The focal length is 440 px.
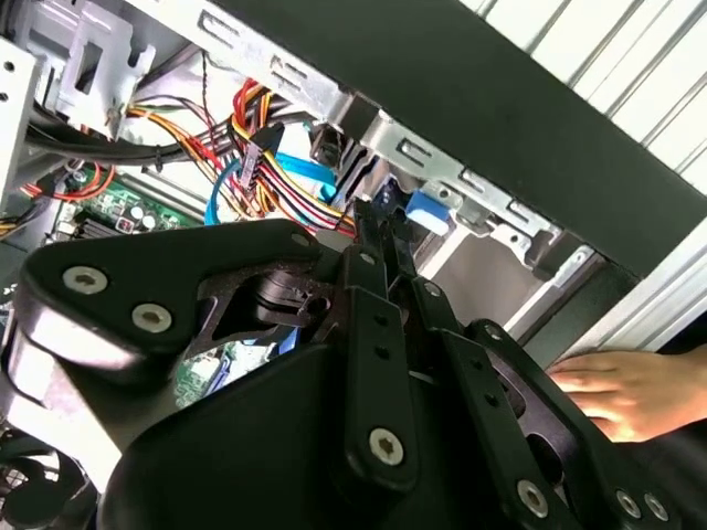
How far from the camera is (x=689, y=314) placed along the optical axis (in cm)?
40.2

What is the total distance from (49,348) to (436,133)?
0.12 metres

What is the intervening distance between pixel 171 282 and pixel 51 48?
275mm

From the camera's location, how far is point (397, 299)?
0.14 metres

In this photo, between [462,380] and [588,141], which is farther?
[588,141]

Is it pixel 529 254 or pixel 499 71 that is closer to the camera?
pixel 499 71

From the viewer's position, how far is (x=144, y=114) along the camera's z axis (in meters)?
0.24

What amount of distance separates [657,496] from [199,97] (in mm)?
297

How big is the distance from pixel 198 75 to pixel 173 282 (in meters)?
0.24

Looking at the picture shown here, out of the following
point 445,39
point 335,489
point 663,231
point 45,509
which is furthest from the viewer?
point 45,509

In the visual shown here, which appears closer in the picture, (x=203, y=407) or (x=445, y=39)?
(x=203, y=407)

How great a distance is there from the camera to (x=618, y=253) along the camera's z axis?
16.2cm

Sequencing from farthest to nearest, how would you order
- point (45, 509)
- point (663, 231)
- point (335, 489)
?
point (45, 509) → point (663, 231) → point (335, 489)

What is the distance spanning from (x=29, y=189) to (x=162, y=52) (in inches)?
4.56

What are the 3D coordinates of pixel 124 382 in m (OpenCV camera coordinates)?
(-0.035, 0.018, 0.067)

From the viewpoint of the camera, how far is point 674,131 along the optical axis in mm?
318

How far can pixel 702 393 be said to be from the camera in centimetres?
40.6

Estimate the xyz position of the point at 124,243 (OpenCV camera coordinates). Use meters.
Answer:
(-0.042, -0.004, 0.080)

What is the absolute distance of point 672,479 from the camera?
480mm

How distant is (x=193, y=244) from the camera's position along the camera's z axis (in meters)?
0.09

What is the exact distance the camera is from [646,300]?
0.39m

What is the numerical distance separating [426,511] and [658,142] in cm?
36.0

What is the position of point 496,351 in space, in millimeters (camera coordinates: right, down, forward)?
(37, 23, 111)
